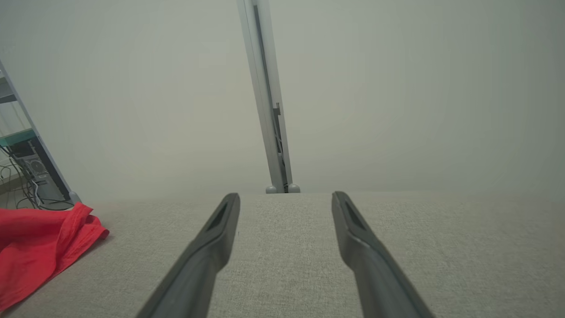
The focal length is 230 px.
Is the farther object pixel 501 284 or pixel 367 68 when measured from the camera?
pixel 367 68

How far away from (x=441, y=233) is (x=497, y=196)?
0.535 ft

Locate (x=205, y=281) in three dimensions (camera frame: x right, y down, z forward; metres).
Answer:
(-0.023, 0.037, 0.066)

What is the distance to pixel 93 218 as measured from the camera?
0.386 metres

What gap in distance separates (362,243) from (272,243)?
24.1 centimetres

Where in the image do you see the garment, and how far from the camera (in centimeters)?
[32,244], 31.8 centimeters

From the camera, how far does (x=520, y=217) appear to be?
11.74 inches

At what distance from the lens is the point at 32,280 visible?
10.86 inches

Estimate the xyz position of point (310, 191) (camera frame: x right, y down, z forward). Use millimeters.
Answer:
(90, 107, 747)

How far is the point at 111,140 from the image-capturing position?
83.9 cm

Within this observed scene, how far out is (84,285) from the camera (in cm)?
26.8

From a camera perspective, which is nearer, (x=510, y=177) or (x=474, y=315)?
(x=474, y=315)

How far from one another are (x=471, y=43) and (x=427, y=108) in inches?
6.08

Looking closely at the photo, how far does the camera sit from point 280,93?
656mm

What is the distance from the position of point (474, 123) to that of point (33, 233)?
0.906 m

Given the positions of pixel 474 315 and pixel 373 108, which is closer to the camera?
pixel 474 315

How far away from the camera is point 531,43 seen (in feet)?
1.558

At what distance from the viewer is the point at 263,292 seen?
0.226 m
